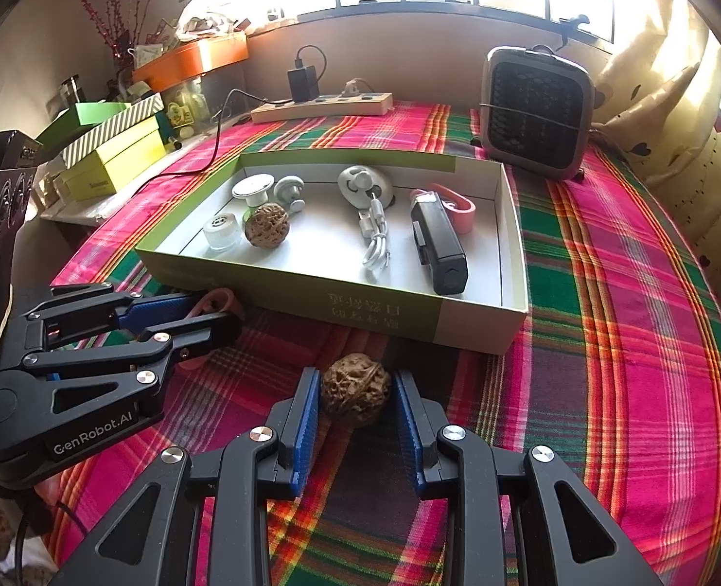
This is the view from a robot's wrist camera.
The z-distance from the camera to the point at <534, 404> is one hundred sixteen millimetres.
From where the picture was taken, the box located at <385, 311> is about one hundred thirty-two millimetres away.
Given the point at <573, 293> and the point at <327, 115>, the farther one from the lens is the point at <327, 115>.
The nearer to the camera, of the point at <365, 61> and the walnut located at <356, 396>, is the walnut located at <356, 396>.
